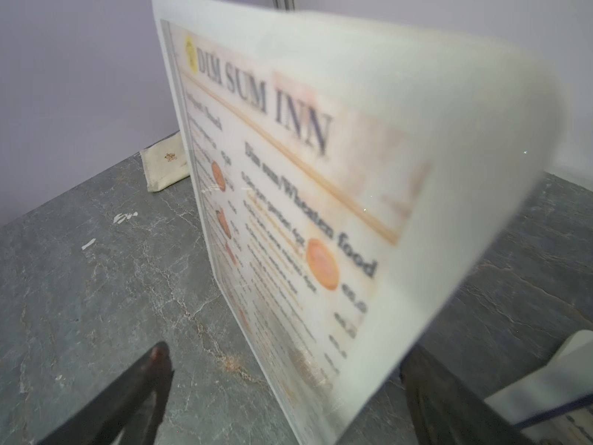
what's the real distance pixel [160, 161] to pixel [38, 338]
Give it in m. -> My estimate is 0.269 m.
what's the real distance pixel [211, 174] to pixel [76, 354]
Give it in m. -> My estimate is 0.256 m.
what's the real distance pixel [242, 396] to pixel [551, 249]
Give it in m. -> My estimate is 0.283 m.
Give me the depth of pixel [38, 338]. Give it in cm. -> Looks like 25.9 cm.
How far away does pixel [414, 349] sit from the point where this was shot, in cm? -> Looks like 9.4 cm.
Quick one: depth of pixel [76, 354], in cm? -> I'd say 24.1 cm.
